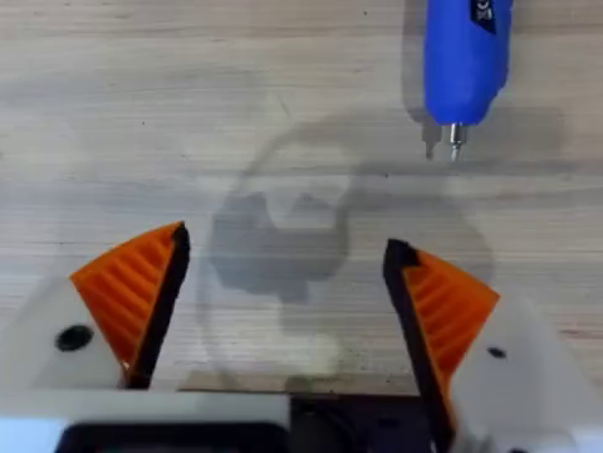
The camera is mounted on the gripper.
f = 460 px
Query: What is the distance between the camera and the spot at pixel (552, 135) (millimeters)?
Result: Somewhere near 301 mm.
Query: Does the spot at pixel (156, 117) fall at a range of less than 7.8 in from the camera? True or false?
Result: false
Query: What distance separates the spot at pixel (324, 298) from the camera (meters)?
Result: 0.319 m or so.
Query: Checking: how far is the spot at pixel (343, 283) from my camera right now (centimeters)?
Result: About 31.7 cm from the camera.
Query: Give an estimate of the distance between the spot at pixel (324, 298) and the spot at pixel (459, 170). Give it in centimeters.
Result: It comes to 12.3 cm.
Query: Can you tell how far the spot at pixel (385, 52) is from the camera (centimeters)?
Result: About 29.4 cm.
